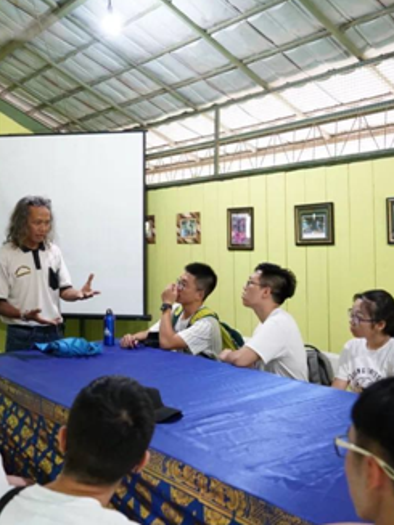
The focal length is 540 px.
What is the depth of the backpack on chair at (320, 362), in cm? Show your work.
Edge pixels: (316, 347), (320, 384)
Actual size ≈ 22.2 cm
Apparent size = sqrt((320 - 316)^2 + (384 - 347)^2) = 37 px
Depth = focal length * actual size / apparent size = 540 * 22.2 / 37 = 324.0 cm
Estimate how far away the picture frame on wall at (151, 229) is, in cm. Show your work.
Edge pixels: (150, 214), (150, 244)
Actual size ≈ 32.4 cm
Apparent size = 244 - 214 = 30 px
Depth = focal length * actual size / apparent size = 540 * 32.4 / 30 = 583.2 cm
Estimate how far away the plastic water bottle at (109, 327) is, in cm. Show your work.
Edge pixels: (109, 308), (108, 346)
Actual size ≈ 24.4 cm
Apparent size = sqrt((109 - 108)^2 + (346 - 308)^2) = 38 px
Depth = focal length * actual size / apparent size = 540 * 24.4 / 38 = 346.7 cm
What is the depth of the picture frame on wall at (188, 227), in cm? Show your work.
Edge pixels: (188, 212), (188, 244)
Actual size ≈ 32.0 cm
Apparent size = 244 - 212 = 32 px
Depth = focal length * actual size / apparent size = 540 * 32.0 / 32 = 540.0 cm
